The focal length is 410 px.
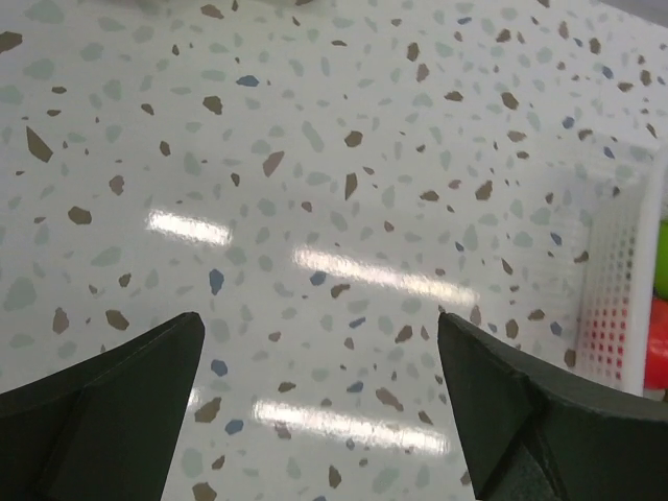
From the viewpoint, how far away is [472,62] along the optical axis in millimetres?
415

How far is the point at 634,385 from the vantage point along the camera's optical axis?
0.975 feet

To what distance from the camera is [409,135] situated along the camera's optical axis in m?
0.395

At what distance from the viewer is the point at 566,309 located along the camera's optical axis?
409 mm

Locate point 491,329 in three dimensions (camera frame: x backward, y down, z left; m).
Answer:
(-0.392, 0.073, -0.145)

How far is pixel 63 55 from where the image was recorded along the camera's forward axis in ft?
1.126

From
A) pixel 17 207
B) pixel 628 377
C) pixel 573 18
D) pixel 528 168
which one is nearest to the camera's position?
pixel 628 377

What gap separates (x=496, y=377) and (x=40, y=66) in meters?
0.422

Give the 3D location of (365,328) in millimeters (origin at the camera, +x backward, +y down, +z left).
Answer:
(-370, 68, -23)

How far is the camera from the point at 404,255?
15.07 inches

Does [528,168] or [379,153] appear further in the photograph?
[528,168]

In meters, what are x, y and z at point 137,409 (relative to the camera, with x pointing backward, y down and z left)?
(-0.101, 0.039, 0.051)

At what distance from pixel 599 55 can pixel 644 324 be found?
0.312 m

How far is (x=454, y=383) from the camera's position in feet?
0.429

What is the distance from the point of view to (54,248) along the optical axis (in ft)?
1.078

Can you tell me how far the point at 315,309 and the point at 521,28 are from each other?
1.204ft

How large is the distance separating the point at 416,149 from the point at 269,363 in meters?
0.242

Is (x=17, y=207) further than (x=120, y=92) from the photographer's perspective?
No

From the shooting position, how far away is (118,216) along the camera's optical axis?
340 mm

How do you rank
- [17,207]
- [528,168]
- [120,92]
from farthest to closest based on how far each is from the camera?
[528,168], [120,92], [17,207]

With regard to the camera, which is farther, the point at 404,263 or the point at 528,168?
the point at 528,168

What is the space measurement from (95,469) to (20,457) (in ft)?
0.074

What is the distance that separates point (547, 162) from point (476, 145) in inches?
3.19
